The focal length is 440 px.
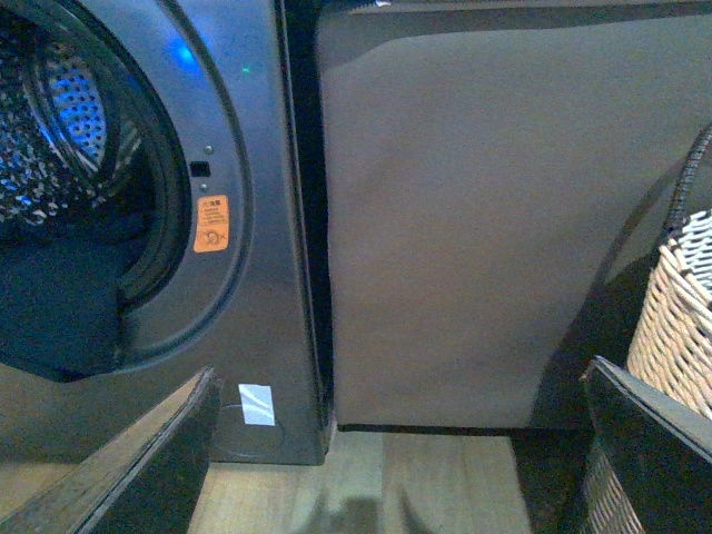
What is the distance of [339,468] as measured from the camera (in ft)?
2.000

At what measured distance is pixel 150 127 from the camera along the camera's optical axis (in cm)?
39.1

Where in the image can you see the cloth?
(56,307)

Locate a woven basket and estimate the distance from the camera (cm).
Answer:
[673, 312], 33.0 cm

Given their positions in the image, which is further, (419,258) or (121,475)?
(419,258)

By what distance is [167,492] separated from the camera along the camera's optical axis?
7.8cm

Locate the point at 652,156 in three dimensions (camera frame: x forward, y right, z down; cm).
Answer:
(32.6, 22.0, -8.6)

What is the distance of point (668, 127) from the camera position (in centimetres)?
31.7

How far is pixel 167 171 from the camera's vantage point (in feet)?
1.356

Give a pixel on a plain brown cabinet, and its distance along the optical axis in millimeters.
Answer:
(478, 223), 373 millimeters

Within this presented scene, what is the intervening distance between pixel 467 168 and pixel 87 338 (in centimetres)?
44.0

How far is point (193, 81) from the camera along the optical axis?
353mm

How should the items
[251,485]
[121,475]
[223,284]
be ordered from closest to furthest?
1. [121,475]
2. [223,284]
3. [251,485]

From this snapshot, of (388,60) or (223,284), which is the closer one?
(388,60)

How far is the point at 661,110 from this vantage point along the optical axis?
0.312 metres

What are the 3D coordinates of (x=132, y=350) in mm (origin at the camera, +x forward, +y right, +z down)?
(509, -258, 91)

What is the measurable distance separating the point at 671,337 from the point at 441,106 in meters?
0.246

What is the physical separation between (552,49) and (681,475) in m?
0.303

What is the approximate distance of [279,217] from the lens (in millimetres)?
400

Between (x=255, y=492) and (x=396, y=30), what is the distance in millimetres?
564
